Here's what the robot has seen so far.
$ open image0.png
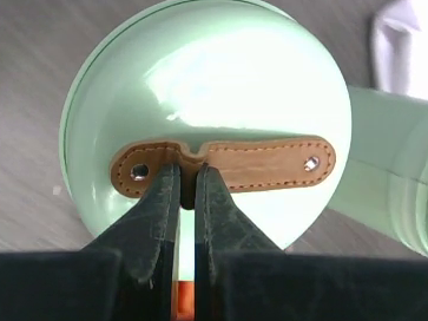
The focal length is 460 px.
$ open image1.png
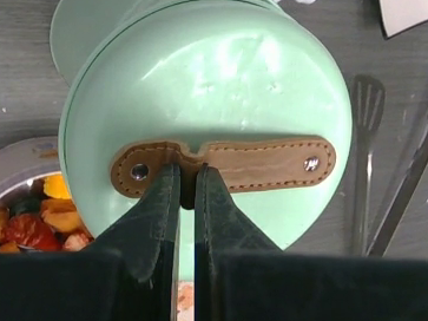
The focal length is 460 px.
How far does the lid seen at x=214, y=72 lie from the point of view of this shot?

About 14.0 centimetres.

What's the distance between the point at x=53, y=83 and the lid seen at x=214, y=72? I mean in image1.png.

About 23.3 centimetres.

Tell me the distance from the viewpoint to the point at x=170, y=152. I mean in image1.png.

About 14.0 centimetres.

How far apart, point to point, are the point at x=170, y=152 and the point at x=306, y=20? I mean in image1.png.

About 32.5 centimetres.

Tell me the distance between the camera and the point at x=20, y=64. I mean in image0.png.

About 29.0 centimetres.

